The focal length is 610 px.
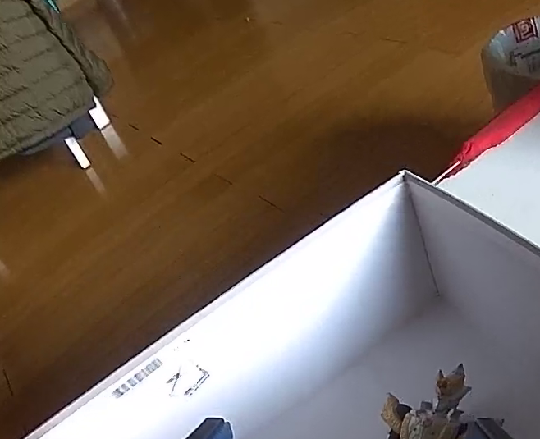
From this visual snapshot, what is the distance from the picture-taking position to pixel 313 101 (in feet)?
4.704

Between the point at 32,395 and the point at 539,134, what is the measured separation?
92.6cm

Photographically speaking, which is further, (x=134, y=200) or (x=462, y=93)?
(x=134, y=200)

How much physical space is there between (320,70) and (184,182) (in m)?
0.477

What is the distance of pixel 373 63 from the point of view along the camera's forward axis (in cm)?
147.8

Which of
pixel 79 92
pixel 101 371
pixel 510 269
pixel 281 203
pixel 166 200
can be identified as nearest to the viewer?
pixel 510 269

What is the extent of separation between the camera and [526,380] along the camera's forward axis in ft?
1.165

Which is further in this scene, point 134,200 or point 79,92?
point 79,92

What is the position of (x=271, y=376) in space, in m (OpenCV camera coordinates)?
(0.000, 0.104, 0.401)

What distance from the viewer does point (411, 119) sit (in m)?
1.213

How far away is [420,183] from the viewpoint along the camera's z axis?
36.6 cm

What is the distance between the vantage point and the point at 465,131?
3.665 feet

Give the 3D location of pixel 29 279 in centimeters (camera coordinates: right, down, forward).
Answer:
(-56.0, 12.5, 134.0)

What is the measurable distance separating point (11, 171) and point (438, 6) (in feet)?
4.630

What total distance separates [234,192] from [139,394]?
35.79 inches

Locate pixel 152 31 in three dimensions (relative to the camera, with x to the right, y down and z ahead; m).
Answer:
(-0.511, -0.801, 2.501)

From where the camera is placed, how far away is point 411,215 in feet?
1.292

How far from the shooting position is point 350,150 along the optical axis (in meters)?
1.204

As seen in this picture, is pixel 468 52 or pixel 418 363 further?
pixel 468 52

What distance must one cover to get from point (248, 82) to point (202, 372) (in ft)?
4.498

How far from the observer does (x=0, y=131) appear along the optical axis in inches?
57.15

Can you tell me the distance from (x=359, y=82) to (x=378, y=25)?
1.094ft

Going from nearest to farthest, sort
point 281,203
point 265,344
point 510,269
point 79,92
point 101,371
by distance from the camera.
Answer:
point 510,269 < point 265,344 < point 101,371 < point 281,203 < point 79,92
